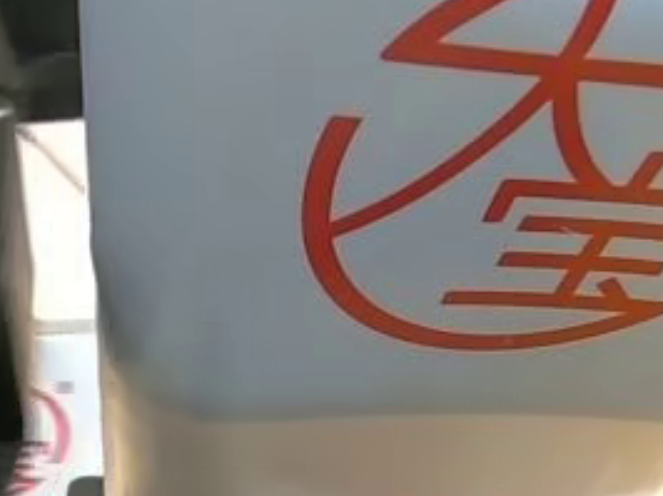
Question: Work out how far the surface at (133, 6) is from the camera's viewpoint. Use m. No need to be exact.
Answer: about 0.09 m

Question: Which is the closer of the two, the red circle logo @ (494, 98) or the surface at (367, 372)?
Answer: the red circle logo @ (494, 98)

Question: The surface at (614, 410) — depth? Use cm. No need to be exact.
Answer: about 13 cm

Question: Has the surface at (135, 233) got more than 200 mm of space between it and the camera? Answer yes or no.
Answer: no

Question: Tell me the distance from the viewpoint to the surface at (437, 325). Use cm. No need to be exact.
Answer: about 12 cm

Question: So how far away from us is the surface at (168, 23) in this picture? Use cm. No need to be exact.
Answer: about 9 cm

